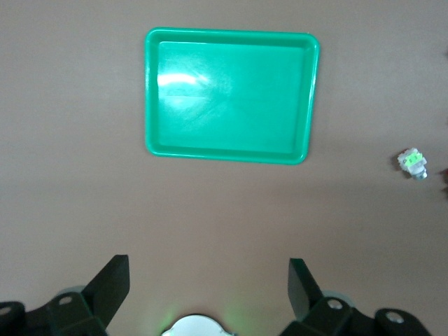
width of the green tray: 0.335 metres
